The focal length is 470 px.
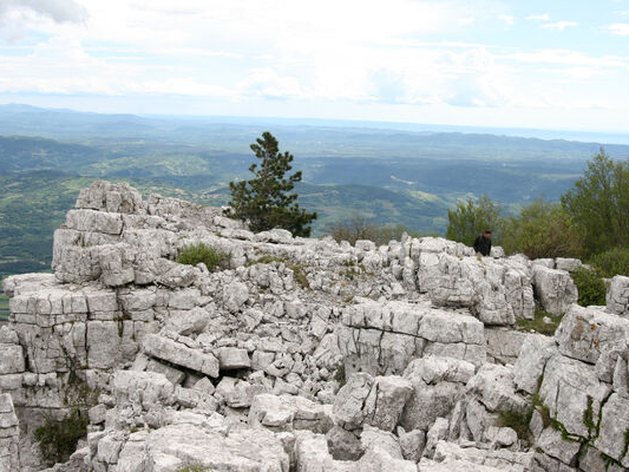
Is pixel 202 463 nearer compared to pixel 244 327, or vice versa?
pixel 202 463

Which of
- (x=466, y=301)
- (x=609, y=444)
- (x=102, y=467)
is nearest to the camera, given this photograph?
(x=609, y=444)

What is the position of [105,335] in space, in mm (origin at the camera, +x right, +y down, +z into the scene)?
(-10312, 4931, 23357)

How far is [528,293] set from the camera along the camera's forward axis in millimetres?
25370

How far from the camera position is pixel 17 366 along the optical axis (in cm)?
2240

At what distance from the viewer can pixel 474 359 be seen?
19635mm

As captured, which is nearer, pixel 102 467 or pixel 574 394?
pixel 574 394

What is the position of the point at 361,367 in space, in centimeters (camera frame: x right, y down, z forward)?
(217, 602, 2125)

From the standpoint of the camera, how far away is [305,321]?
80.4 ft

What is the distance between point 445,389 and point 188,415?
28.3 feet

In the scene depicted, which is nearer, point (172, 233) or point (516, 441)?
point (516, 441)

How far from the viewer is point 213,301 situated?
25186 mm

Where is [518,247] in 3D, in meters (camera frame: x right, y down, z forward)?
(15.59, 0.86, 35.08)

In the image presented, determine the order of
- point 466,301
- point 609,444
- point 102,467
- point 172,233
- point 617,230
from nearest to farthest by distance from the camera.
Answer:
point 609,444
point 102,467
point 466,301
point 172,233
point 617,230

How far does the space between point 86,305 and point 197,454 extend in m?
14.4

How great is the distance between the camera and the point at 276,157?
50218 mm

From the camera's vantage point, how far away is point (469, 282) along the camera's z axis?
956 inches

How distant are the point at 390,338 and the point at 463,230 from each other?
3061 centimetres

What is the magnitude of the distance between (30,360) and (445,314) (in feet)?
64.9

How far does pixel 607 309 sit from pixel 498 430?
599 inches

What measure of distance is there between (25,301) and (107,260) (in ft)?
13.3

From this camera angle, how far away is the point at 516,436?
13.1 m

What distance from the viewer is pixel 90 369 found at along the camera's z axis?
22936 millimetres
